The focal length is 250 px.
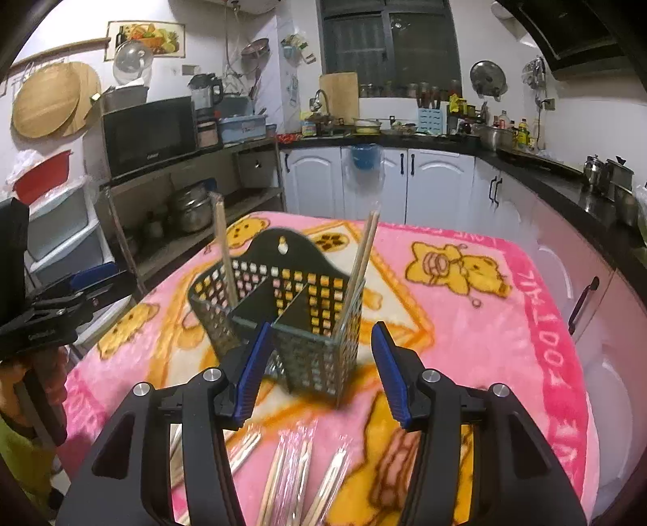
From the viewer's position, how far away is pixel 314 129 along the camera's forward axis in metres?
1.80

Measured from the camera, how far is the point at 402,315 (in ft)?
1.14

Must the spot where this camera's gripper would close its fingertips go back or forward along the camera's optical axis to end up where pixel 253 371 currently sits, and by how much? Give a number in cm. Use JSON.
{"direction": "back", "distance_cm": 4.3}

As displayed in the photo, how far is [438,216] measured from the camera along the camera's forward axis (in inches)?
55.27

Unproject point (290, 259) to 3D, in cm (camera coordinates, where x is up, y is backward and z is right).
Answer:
(0.6, -25.6, -3.1)

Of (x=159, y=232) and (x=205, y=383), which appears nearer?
(x=205, y=383)

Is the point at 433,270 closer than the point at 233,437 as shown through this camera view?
No

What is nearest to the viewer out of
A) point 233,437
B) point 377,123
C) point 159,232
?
point 233,437

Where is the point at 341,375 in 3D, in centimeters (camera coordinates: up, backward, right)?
(-10.2, -21.6, 1.9)

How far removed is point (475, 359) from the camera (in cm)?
25.9

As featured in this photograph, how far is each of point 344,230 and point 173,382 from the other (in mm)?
497

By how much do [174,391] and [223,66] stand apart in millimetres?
2005

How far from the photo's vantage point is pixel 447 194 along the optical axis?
51.27 inches

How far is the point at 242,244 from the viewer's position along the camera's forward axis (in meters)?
0.59

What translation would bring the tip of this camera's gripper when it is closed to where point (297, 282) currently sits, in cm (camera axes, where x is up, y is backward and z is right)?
(1.9, -13.6, -2.6)

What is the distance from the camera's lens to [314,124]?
1.73m

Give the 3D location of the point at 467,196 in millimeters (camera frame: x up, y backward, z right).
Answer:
(415, -1254, 874)

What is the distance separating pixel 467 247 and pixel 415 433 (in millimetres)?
436

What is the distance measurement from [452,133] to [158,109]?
1.82 metres

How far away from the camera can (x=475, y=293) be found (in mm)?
365

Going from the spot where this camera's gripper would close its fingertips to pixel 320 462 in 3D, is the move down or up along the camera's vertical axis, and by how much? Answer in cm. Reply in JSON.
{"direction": "down", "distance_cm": 15.2}

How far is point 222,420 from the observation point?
62 millimetres

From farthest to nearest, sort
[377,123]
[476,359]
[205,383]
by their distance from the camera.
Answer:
[377,123]
[476,359]
[205,383]

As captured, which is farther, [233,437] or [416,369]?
[233,437]

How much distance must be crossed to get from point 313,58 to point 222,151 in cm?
133.6

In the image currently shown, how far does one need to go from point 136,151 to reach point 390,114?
172.7 cm

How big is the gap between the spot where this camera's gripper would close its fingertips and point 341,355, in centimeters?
8.0
